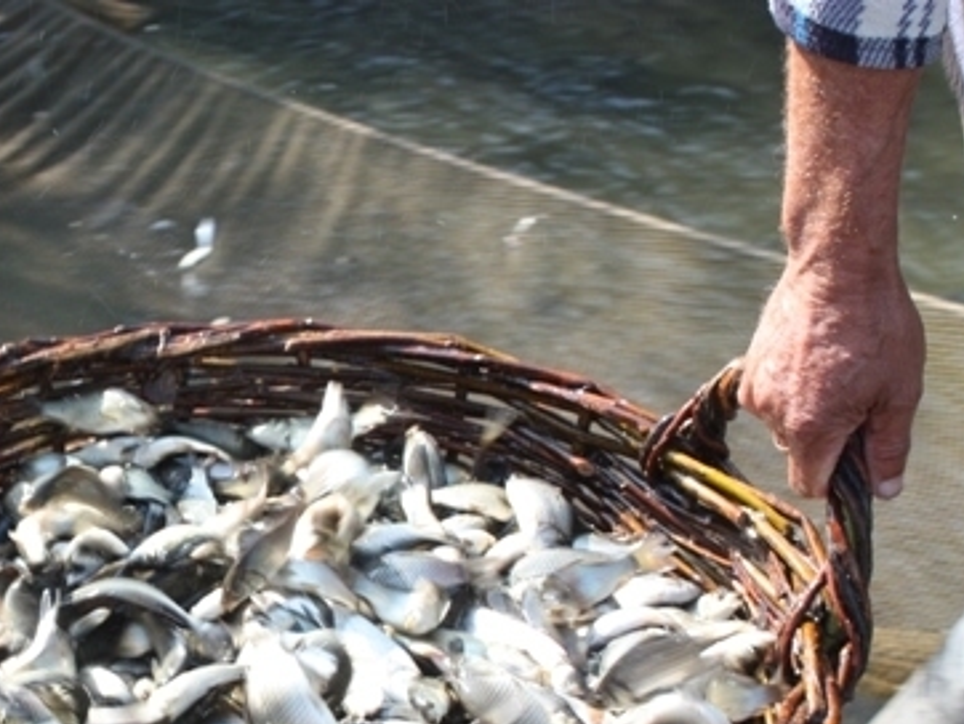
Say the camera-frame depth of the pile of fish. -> roughly 1.58m
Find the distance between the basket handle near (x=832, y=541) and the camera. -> roughly 1.48m
